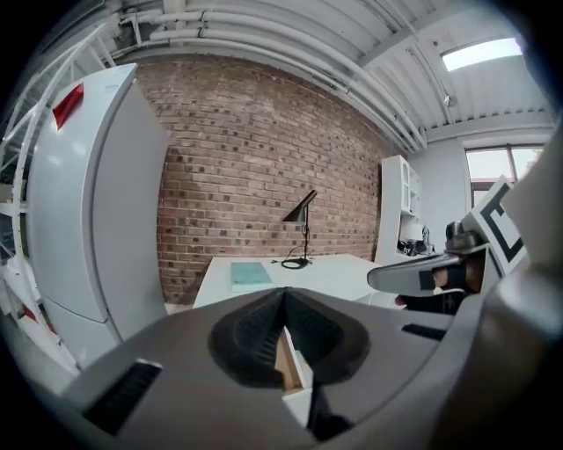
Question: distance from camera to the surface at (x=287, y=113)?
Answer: 35.6in

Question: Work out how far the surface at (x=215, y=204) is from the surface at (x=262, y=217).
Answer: 12.8in

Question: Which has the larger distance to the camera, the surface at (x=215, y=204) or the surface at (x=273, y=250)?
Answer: The surface at (x=273, y=250)

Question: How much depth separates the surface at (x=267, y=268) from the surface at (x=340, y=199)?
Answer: 17.7in

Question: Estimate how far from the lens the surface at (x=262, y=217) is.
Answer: 36.0in

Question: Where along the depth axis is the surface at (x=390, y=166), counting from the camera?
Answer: 48.9in

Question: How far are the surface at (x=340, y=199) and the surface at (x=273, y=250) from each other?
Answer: 30.8in

